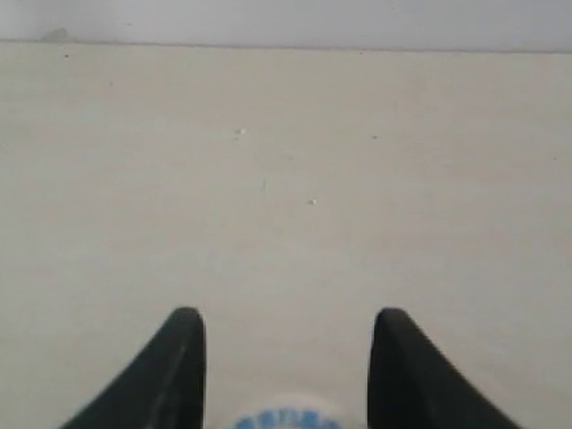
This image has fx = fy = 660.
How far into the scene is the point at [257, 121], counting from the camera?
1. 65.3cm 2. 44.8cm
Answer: 2
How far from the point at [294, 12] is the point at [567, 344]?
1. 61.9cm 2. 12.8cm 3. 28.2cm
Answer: 3
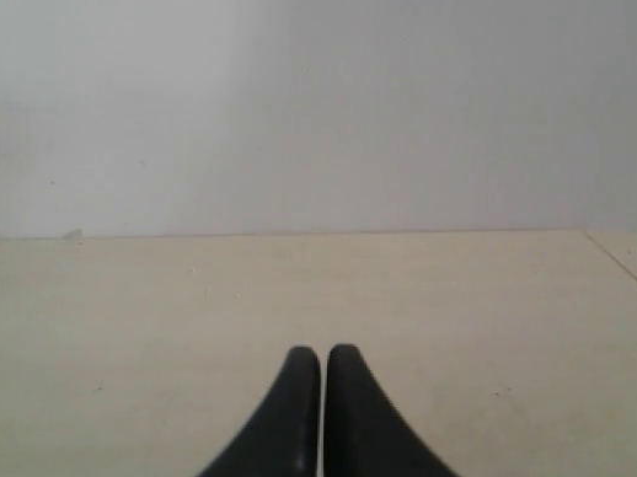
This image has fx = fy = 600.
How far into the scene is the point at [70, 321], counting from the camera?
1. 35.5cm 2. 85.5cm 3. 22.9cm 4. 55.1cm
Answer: 4
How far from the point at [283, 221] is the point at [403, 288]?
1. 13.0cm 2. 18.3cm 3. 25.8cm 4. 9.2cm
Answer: 2
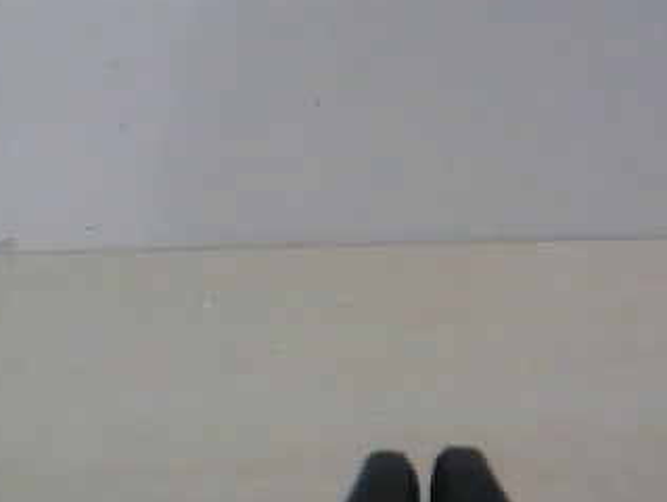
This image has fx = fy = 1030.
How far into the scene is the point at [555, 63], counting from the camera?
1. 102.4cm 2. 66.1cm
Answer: 2
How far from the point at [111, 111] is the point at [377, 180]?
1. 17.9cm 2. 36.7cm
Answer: 1
